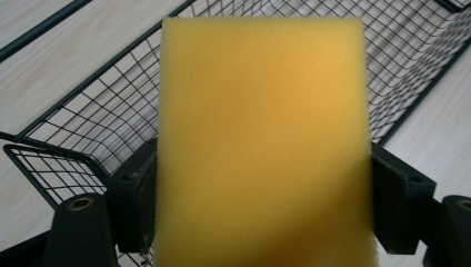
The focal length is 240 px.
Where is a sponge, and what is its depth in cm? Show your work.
Pixel: (261, 138)
Endpoints: (158, 141), (369, 141)
Size in pixels = 369 − 158 = 211 px
True size ≈ 6.6 cm
Distance = focal length × true size ÷ size in pixels = 240 × 6.6 ÷ 211 = 7.5 cm
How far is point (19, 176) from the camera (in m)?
0.201
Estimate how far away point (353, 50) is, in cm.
7.5
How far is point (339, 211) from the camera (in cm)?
7.3
